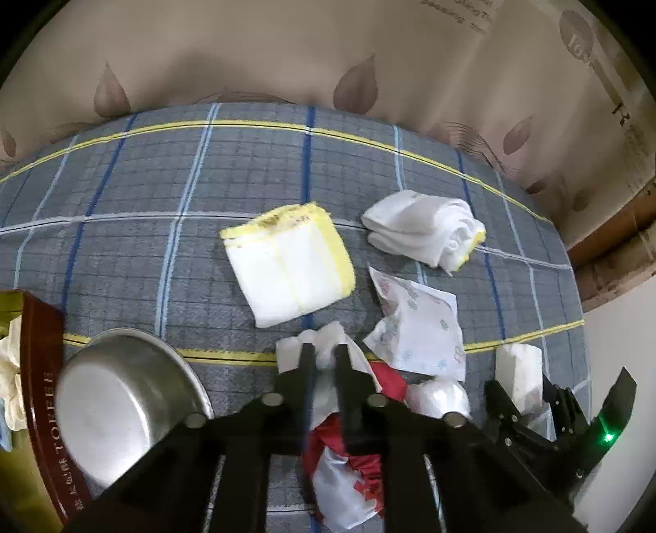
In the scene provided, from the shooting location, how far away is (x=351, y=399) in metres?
0.08

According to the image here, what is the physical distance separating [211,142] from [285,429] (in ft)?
0.81

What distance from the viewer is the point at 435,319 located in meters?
0.17

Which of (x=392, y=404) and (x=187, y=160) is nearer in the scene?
(x=392, y=404)

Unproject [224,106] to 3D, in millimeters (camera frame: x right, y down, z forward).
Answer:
(-106, -189, 206)

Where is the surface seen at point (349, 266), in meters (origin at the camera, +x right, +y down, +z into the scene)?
(0.017, -0.011, 0.168)

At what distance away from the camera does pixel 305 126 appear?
0.744 feet

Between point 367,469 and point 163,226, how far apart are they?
0.23m

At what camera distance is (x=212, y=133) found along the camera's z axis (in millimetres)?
201

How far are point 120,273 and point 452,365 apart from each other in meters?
0.26

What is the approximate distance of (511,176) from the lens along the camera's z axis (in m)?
0.34

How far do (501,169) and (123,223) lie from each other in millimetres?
530

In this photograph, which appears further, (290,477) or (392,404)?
(290,477)

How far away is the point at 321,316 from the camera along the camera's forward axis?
17.6cm

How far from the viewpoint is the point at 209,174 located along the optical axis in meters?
0.19

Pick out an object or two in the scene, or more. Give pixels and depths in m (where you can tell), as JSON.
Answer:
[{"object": "rolled white cloth", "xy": [422, 232], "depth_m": 0.153}, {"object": "crumpled white tissue wad", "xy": [328, 338], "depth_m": 0.137}, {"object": "plaid tablecloth", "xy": [164, 197], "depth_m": 0.175}, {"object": "floral tissue packet", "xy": [418, 324], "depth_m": 0.161}, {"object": "yellow-edged white cloth", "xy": [291, 267], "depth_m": 0.157}, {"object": "tin box", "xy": [41, 390]}]

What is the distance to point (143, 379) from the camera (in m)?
0.10

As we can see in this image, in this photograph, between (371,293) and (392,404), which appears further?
(371,293)
